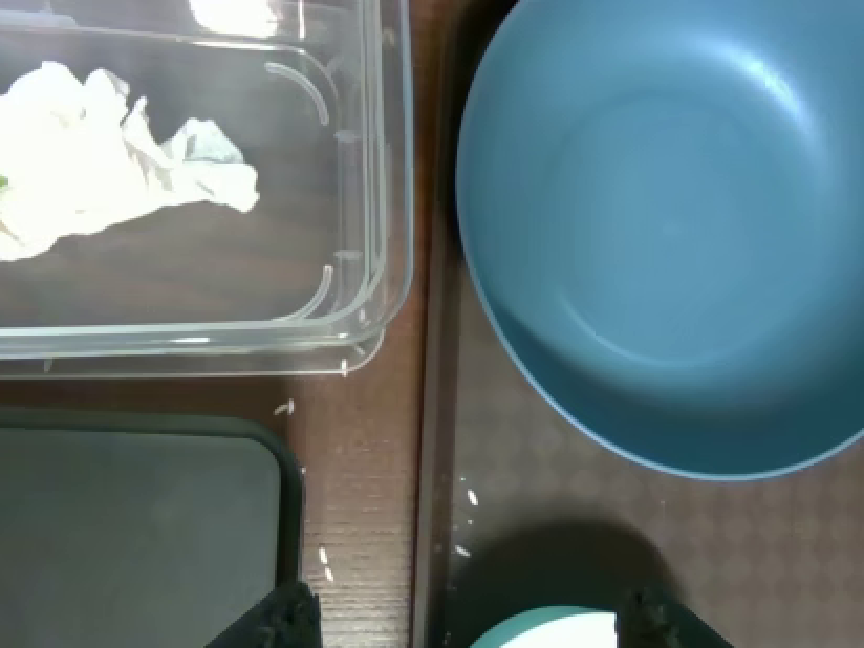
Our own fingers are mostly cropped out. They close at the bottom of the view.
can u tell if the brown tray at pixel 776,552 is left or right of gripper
Right, that's it.

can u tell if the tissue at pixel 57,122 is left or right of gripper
Left, that's it.

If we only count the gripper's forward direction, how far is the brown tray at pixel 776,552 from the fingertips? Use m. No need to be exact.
0.17 m from the fingertips.

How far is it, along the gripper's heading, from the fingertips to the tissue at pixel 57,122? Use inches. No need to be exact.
6 in or so.

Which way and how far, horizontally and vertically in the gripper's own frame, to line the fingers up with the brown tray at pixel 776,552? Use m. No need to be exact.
It's 0.14 m right and 0.13 m down in the gripper's frame.

